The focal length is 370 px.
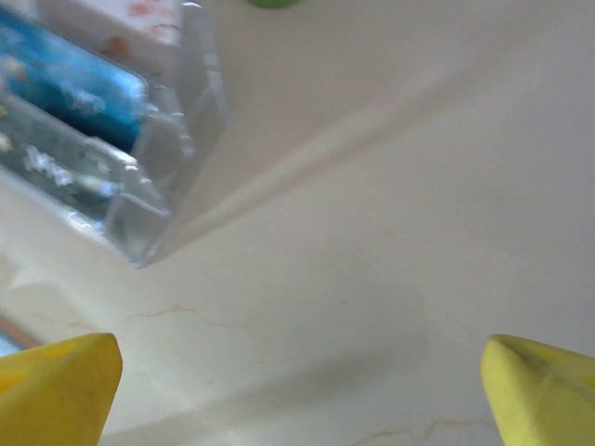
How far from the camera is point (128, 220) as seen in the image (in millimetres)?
198

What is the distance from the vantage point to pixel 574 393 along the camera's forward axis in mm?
64

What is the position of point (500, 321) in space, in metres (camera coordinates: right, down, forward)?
(0.096, 0.046, 0.170)

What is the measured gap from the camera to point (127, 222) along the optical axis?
195 mm

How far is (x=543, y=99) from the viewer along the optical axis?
0.18m

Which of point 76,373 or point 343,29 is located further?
point 343,29

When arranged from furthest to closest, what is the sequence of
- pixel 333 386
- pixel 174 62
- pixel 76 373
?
1. pixel 333 386
2. pixel 174 62
3. pixel 76 373

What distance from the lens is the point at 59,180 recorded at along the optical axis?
179 millimetres

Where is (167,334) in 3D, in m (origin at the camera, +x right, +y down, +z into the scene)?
(-0.066, 0.058, 0.189)

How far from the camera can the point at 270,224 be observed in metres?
0.19

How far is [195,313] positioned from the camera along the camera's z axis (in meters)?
0.19

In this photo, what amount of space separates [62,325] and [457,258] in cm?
21.0

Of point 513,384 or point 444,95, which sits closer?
point 513,384

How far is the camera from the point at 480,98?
18.2 cm

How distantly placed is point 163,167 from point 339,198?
90 millimetres

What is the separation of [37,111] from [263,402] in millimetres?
171

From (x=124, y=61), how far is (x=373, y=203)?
0.13 meters
